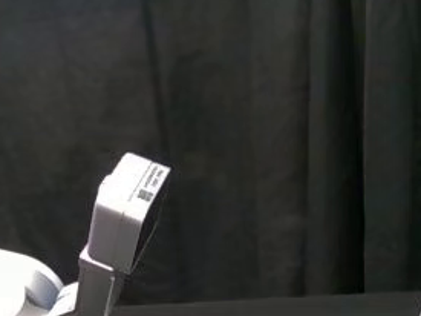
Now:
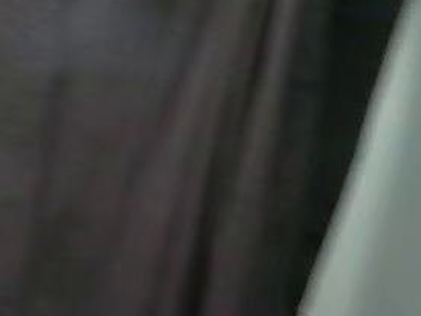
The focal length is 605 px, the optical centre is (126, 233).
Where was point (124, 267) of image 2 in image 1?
[261, 80]
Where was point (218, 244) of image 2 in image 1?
[364, 9]
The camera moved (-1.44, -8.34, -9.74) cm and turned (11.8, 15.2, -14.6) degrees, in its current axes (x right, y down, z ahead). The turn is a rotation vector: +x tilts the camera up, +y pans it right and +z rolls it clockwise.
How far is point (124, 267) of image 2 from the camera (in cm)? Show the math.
Match in image 1: (261, 80)
Lens distortion: small
Corrected for the turn = (261, 80) rotated by (-11.8, -15.2, 14.6) degrees = (115, 226)
Disparity in y = 226 - 267 = -41 px
Pixels from centre = 226 - 233 = -7 px
Depth = (focal length × move down - pixels from centre × move ahead) / disparity = (605 × (-8.34) - (-7) × (-9.74)) / (-41) = (-5045.7 - 68.18) / (-41) = -5113.88 / (-41) = 124.7 cm
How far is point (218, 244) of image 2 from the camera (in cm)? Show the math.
Match in image 1: (364, 9)
Lens distortion: small
Corrected for the turn = (364, 9) rotated by (-11.8, -15.2, 14.6) degrees = (215, 192)
Disparity in y = 192 - 244 = -52 px
Pixels from centre = 192 - 233 = -41 px
Depth = (focal length × move down - pixels from centre × move ahead) / disparity = (605 × (-8.34) - (-41) × (-9.74)) / (-52) = (-5045.7 - 399.34) / (-52) = -5445.04 / (-52) = 104.7 cm
